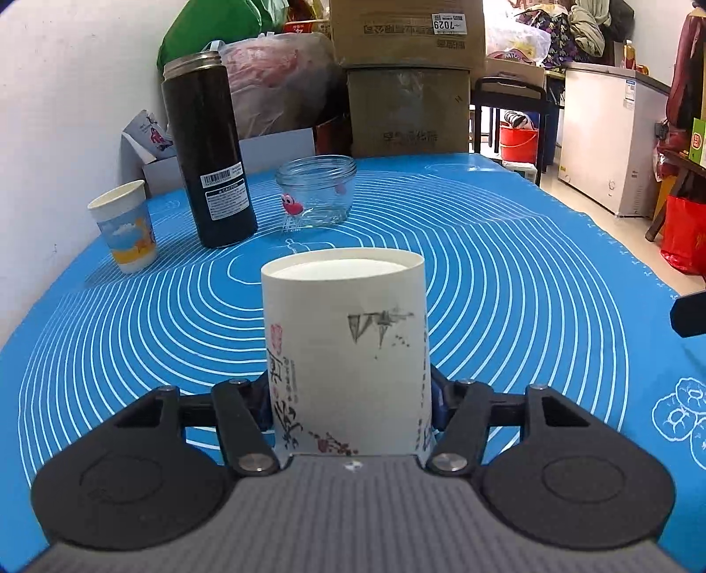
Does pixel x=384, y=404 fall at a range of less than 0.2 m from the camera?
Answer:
Yes
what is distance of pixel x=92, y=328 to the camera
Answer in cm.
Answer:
22 cm
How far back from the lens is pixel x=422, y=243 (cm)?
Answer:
28 cm
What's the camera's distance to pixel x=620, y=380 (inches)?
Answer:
5 in
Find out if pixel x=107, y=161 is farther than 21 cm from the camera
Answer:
Yes
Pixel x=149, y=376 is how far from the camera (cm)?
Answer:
18 cm
